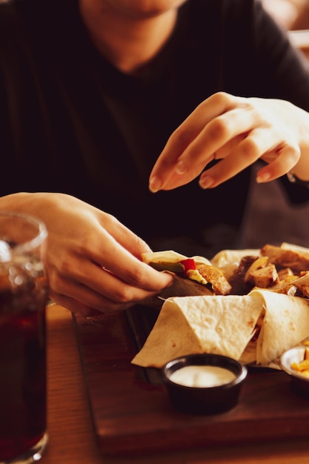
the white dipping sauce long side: 5.1 cm
